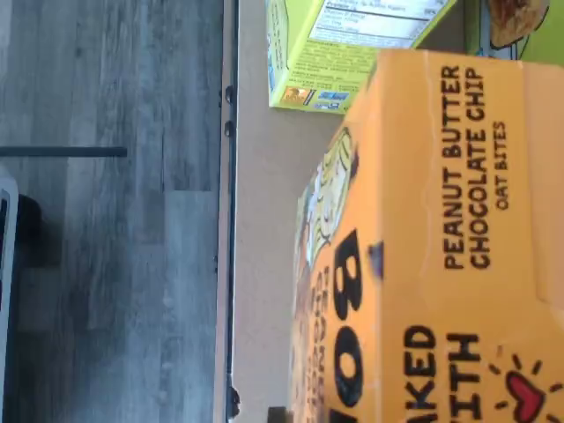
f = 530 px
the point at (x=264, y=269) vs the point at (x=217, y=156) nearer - The point at (x=264, y=269)
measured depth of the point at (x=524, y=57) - 240 millimetres
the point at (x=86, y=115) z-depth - 984 millimetres
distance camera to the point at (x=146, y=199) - 967 millimetres
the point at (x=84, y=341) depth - 907 millimetres
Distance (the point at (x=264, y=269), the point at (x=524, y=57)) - 153 millimetres
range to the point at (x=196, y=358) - 922 millimetres
